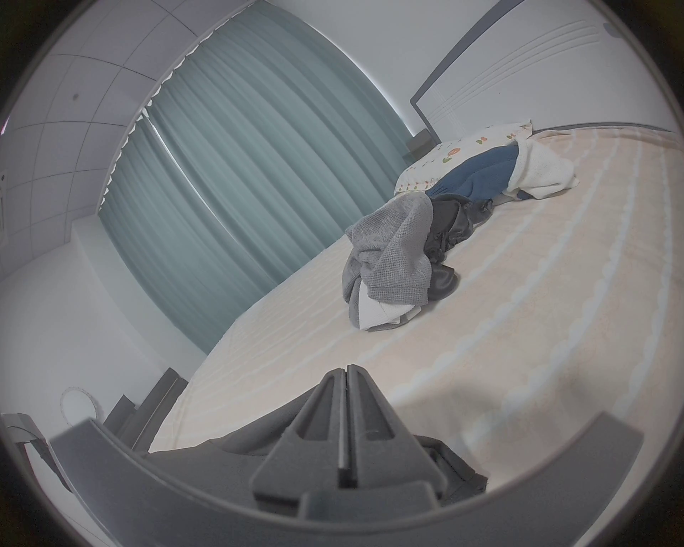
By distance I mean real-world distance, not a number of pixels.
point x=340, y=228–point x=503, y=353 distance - 144.0 centimeters
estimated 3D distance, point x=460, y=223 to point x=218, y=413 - 70.4 centimeters
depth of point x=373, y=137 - 124.9 centimeters
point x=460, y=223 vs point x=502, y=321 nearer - point x=502, y=321
